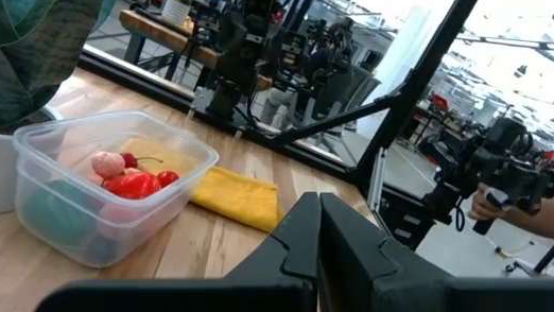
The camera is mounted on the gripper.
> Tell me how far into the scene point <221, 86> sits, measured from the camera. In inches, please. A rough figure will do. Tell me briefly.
Along the camera's viewing axis, point <221, 86> is 29 in out.
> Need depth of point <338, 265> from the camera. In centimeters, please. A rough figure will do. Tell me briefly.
The range from the camera to point <338, 265> is 8 cm.
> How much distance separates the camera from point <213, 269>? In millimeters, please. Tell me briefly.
The depth of point <213, 269> is 362 mm.
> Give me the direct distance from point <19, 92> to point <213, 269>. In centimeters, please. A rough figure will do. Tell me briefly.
The straight-line distance between point <19, 92> and point <213, 269> is 23 cm.
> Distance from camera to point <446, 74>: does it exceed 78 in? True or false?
True
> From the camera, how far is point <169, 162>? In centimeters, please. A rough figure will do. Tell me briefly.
The estimated depth of point <169, 162> from the camera is 42 cm.
